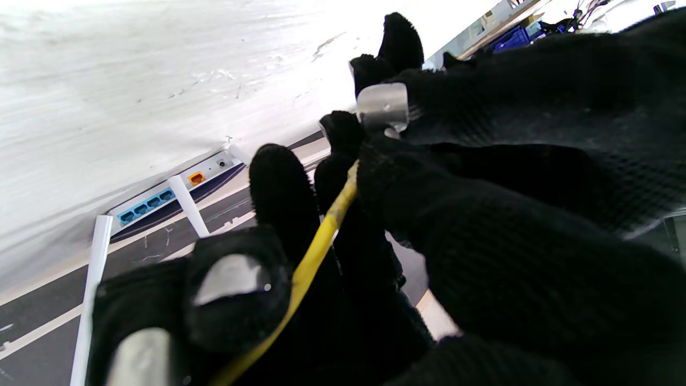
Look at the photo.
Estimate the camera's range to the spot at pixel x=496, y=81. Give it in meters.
0.075

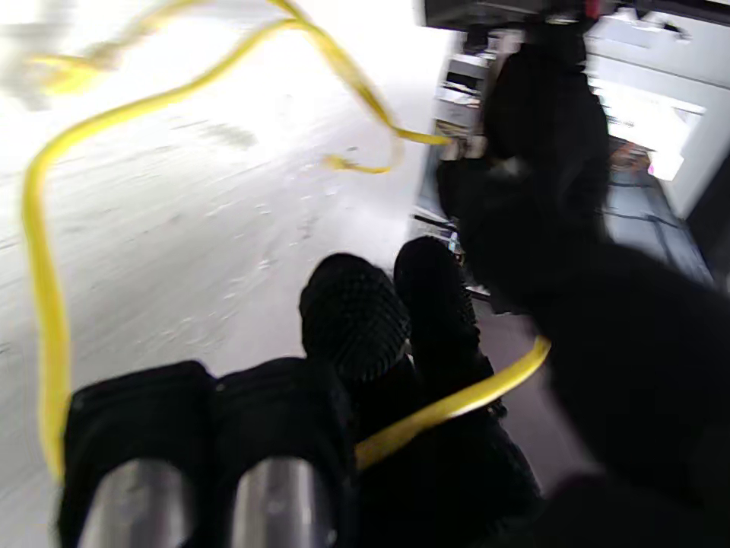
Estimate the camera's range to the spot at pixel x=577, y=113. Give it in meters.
0.201

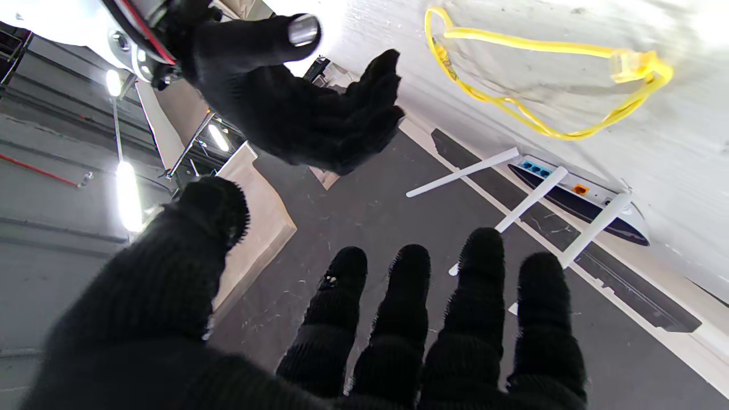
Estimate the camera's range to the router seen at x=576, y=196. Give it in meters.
0.411

